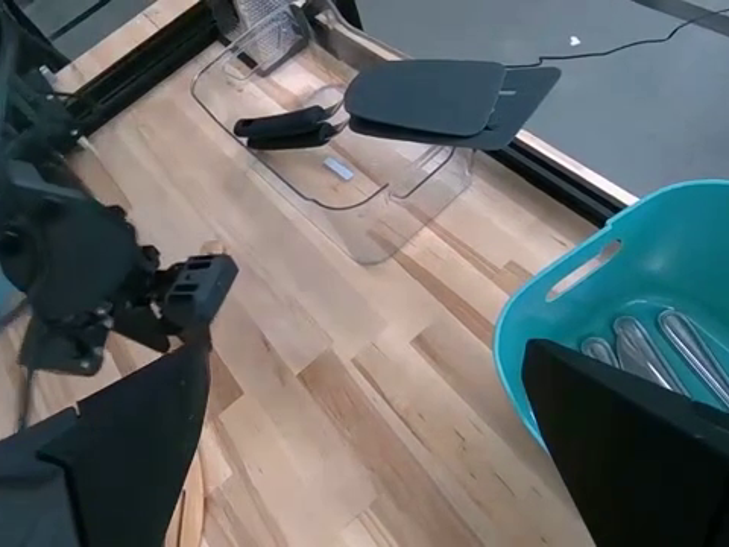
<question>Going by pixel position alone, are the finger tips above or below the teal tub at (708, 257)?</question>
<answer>below</answer>
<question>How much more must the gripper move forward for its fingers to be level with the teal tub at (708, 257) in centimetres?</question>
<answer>21.0 cm</answer>
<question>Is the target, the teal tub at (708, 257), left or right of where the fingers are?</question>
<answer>right</answer>
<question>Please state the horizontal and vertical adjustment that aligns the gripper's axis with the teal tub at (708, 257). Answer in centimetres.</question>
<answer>24.1 cm to the right, then 4.8 cm down</answer>
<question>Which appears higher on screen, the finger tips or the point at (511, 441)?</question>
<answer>the finger tips</answer>
